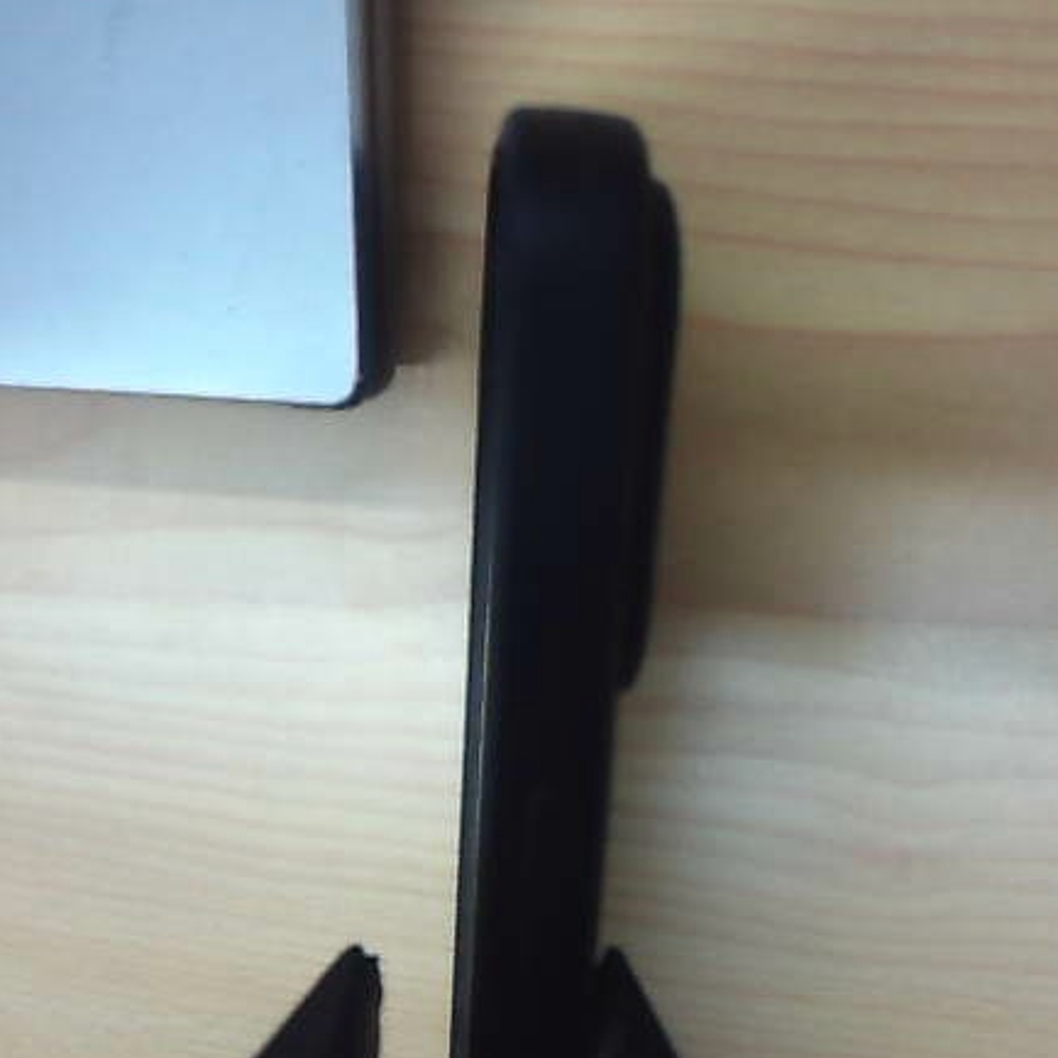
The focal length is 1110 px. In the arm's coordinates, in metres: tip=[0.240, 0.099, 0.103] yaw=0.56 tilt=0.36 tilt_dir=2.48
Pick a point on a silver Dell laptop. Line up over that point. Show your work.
Silver Dell laptop: at (81, 184)
Spot straight below the gripper: (489, 993)
Error right in the image ~ -0.061 m
Error up in the image ~ 0.072 m
Image right, in the arm's axes = (cos(yaw), sin(yaw)) = (cos(0.56), sin(0.56)) = (0.847, 0.531)
Image up, in the arm's axes = (-sin(yaw), cos(yaw)) = (-0.531, 0.847)
Move = error right * image right + error up * image up = -0.061 * (0.847, 0.531) + 0.072 * (-0.531, 0.847) = (-0.090, 0.029) m
Goal = tip + move = (0.240, 0.099) + (-0.090, 0.029) = (0.150, 0.128) m
Length of the move = sqrt((-0.090)**2 + 0.029**2) = 0.095 m
Lined up before the move (within 0.02 m)? 0.095 >= 0.02, so no
